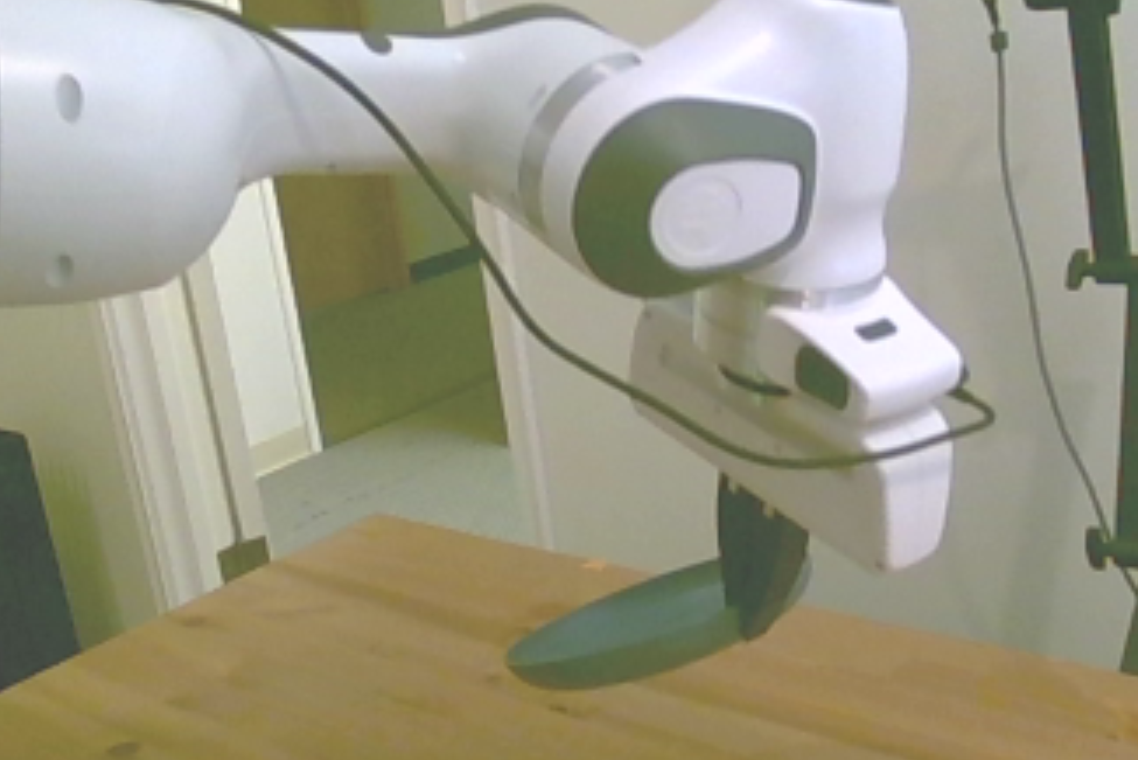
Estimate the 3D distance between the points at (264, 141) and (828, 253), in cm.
24.2
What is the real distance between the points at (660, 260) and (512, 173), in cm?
7.9
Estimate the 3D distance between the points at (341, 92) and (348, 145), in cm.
2.4
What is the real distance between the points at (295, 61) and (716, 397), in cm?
26.5
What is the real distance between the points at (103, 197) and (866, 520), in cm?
35.9
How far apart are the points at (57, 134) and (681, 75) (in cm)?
23.6
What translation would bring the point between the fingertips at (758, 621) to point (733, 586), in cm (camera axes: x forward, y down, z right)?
-1.0, -2.0, -1.4
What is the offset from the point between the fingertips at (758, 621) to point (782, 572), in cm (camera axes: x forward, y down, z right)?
-3.2, -3.1, 0.8
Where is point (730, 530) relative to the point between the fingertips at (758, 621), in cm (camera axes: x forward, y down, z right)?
-2.0, -5.1, -1.7
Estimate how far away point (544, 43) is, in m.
0.583
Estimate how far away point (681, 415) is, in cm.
71.4
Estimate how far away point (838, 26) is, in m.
0.551
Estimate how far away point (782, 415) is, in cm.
65.1
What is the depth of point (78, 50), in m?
0.411
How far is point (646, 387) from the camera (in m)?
0.734
